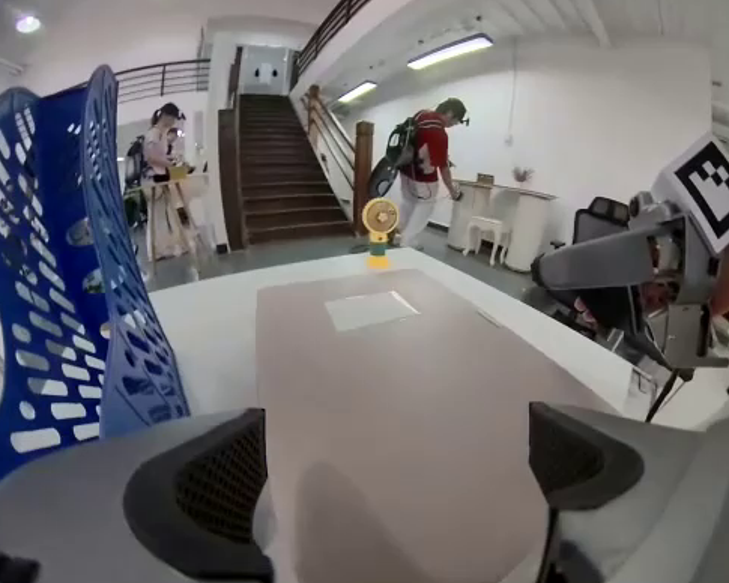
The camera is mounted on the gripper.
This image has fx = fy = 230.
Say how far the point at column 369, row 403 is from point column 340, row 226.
Approximately 106.6 inches.
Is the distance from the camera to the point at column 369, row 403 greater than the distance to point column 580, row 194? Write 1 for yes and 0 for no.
0
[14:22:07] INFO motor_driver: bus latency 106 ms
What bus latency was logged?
The logged bus latency was 106 ms.
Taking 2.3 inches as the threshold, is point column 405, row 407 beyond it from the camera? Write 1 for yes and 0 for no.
1
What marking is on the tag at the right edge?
It has a black and white square pattern, like a fiducial marker.
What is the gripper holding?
Nothing.
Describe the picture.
A wrist-style camera view shows gripper fingers over a white table with a mat and a small yellow fan, with a blue basket on the left and people and a staircase in the background.
